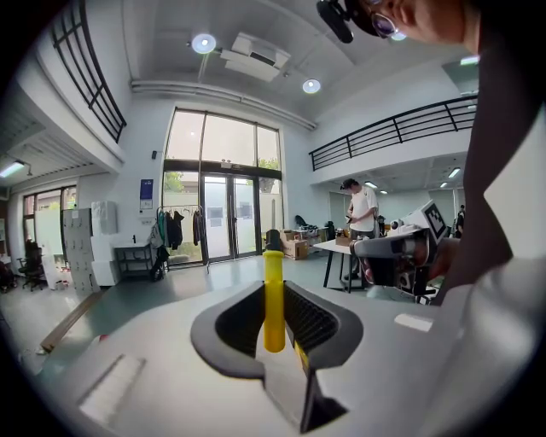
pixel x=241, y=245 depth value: 364.9 centimeters.
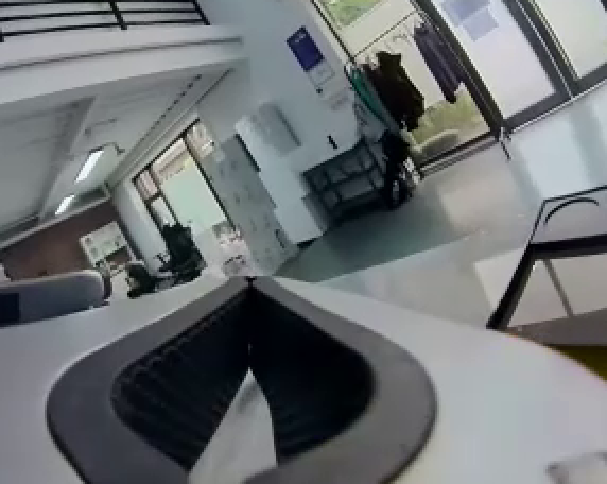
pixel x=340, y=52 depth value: 303.7 centimeters.
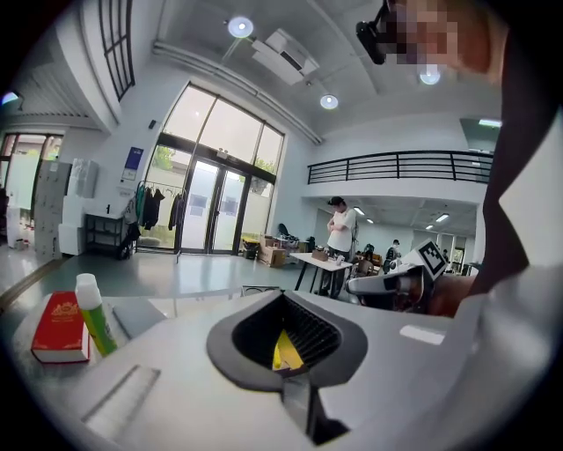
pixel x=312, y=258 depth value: 182.8 centimeters.
